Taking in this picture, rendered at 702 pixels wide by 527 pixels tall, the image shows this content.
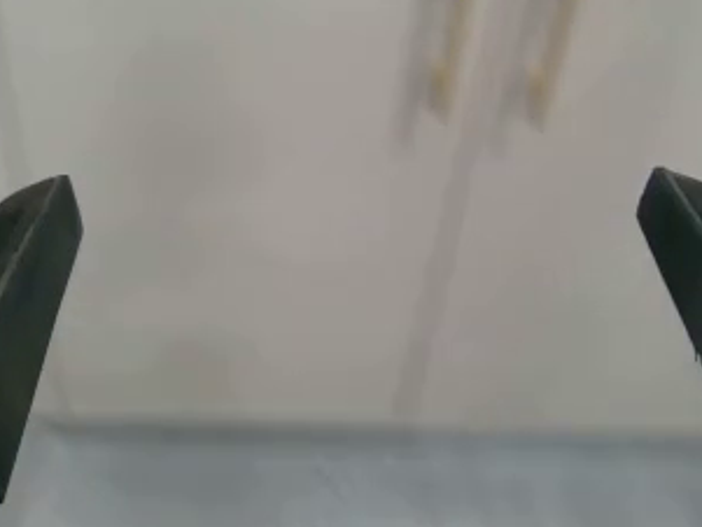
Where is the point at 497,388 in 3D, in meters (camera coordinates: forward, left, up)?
(0.915, -0.172, -0.146)

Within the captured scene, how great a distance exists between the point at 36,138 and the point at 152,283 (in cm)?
19.1

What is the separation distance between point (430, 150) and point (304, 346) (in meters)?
0.279

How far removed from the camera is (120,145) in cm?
65.5

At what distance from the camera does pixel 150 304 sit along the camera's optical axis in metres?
0.784

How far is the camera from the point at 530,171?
0.704 m

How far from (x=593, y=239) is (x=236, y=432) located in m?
0.554

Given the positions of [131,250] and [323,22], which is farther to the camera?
[131,250]

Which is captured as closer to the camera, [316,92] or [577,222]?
[316,92]

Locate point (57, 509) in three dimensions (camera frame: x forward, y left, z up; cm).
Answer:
(93.7, 36.7, -30.6)

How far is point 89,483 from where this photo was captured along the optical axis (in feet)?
3.172

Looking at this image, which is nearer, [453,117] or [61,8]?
[61,8]

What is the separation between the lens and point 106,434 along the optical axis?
102.0cm

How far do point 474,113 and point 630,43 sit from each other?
0.448ft

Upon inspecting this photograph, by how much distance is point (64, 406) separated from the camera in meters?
0.889

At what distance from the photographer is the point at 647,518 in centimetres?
104.4

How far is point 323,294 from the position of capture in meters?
0.790

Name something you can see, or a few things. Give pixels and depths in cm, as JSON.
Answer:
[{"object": "double cabinet doors", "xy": [497, 106], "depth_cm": 65.3}]
